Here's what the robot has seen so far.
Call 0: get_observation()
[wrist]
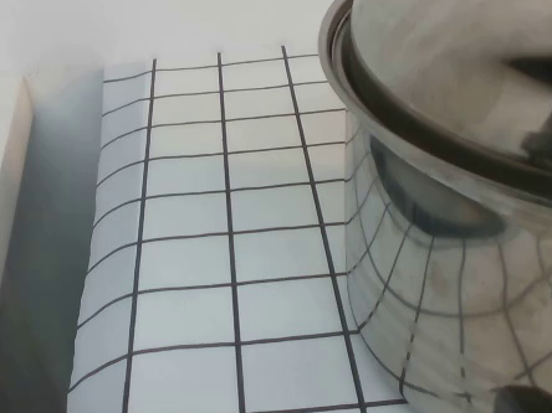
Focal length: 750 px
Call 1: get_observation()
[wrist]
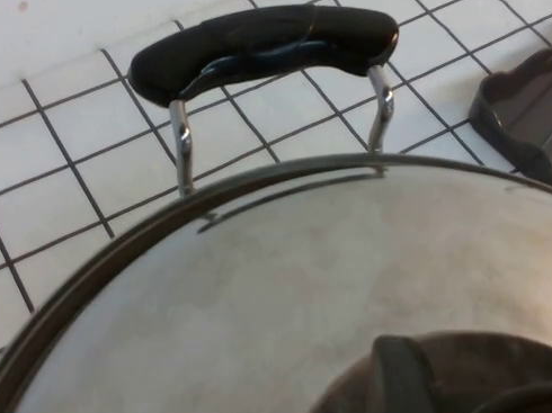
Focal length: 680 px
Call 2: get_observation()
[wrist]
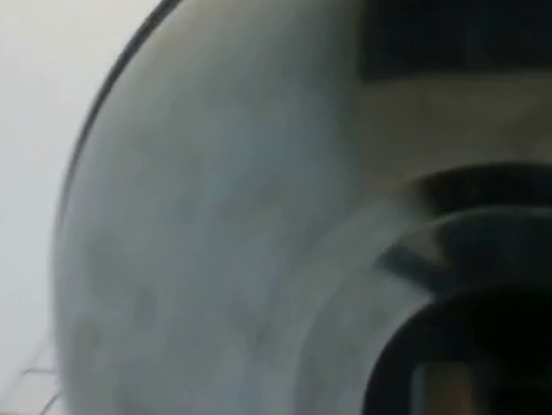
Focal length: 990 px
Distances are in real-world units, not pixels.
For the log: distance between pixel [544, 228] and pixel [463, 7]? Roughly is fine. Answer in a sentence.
The actual distance between pixel [544, 228] and pixel [463, 7] is close to 3 cm.
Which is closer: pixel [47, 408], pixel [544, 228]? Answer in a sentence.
Of pixel [47, 408] and pixel [544, 228], the camera is closer to pixel [544, 228].
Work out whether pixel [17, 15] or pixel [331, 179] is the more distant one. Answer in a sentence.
In terms of distance to the camera, between pixel [17, 15] and pixel [331, 179] the larger belongs to pixel [17, 15].
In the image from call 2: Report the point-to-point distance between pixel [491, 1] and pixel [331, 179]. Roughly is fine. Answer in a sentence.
Between pixel [491, 1] and pixel [331, 179], the distance is 3 cm.
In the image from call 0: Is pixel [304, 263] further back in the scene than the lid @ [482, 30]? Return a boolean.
true
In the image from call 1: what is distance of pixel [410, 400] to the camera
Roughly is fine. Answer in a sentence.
The image puts pixel [410, 400] at a depth of 9 cm.
